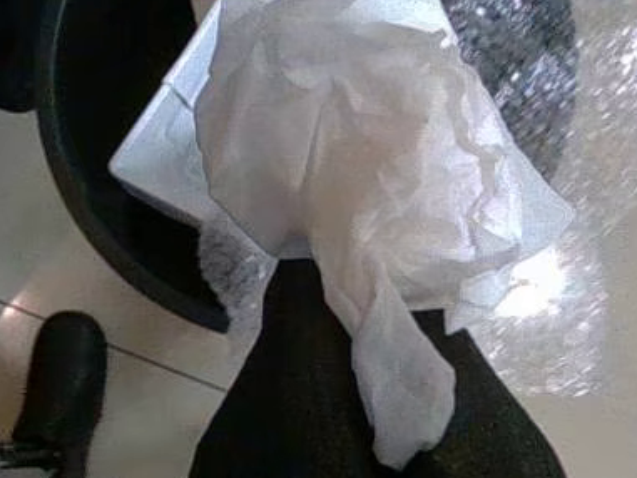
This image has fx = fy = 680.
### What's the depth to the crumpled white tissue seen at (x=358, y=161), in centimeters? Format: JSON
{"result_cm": 7.9}

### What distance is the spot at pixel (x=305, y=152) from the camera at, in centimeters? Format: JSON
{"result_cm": 8.5}

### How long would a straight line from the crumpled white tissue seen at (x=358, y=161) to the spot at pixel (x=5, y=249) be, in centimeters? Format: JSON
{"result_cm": 57.4}

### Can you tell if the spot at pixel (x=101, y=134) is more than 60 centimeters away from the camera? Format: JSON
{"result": false}

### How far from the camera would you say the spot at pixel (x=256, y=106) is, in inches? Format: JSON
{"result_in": 3.6}

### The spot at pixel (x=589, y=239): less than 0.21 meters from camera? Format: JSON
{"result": false}

